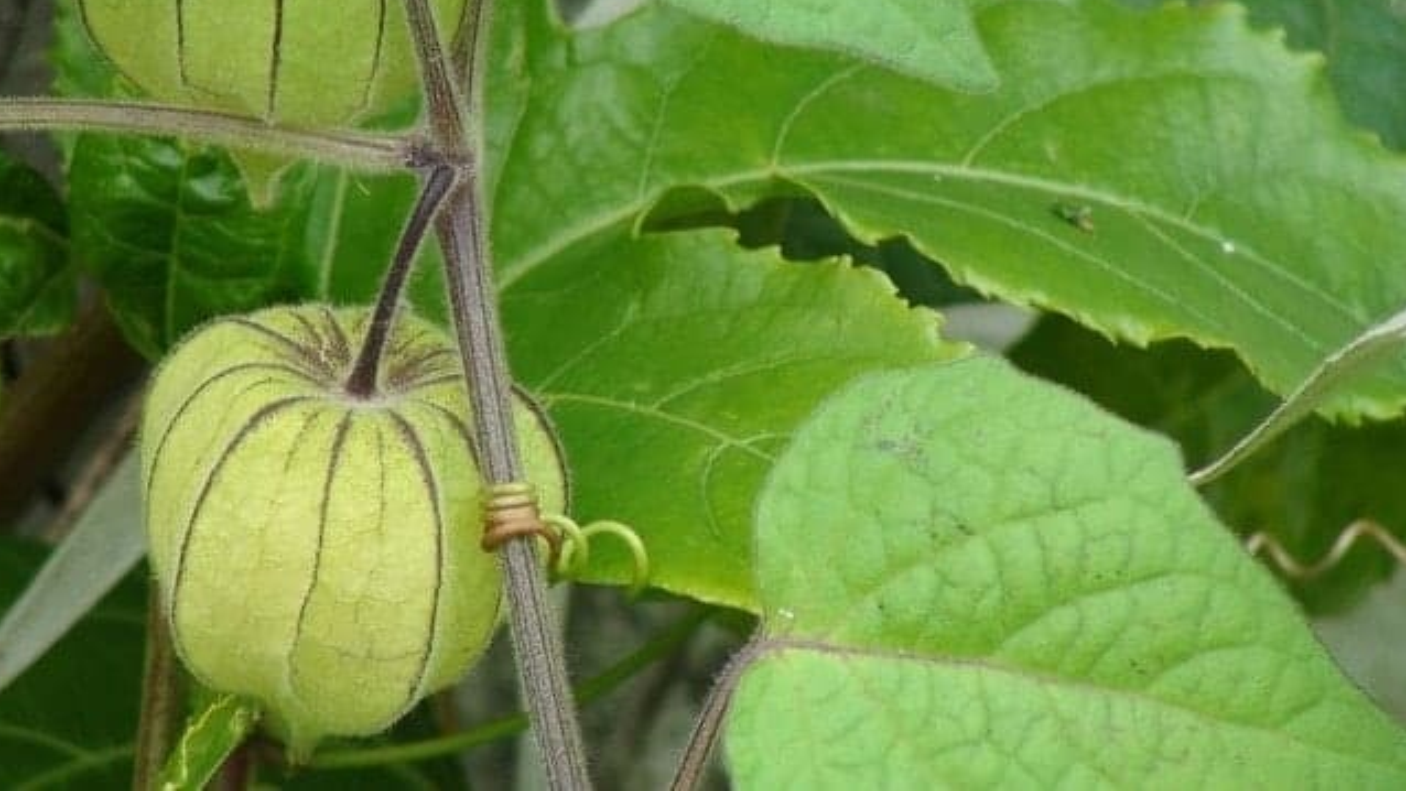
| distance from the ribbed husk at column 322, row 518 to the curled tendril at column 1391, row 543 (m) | 0.127 |
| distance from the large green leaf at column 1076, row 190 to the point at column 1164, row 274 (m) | 0.014 |
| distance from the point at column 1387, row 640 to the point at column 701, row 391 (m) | 0.162 |
